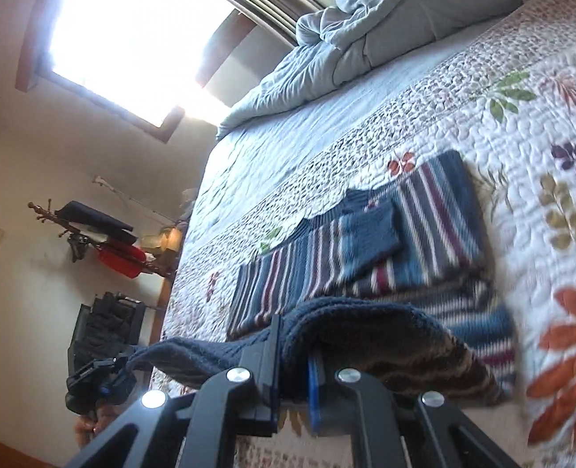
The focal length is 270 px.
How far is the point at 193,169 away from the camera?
98.82 inches

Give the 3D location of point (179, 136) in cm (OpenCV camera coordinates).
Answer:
(-98.3, -90.2, 222.4)

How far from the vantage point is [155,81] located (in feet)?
5.98

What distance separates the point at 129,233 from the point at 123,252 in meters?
0.22

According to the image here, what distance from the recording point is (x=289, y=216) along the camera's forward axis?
647 mm

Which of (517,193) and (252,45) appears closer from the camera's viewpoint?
(517,193)

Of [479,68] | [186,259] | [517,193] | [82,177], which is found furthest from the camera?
[82,177]

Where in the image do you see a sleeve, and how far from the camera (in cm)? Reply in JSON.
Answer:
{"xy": [369, 240], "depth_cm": 37.4}

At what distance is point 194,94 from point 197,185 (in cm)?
100.2

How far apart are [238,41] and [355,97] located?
1.44 m

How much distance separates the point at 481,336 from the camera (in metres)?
0.20

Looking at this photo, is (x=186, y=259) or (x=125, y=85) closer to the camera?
(x=186, y=259)

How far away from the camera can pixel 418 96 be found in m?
0.44

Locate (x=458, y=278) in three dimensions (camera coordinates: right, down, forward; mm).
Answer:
(176, 43, 238)

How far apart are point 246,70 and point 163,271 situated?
1977 mm

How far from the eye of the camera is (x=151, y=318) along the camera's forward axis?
2.35m

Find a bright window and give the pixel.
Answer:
[128, 34]

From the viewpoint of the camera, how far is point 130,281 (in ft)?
7.66

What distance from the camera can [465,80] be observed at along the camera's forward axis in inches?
13.77
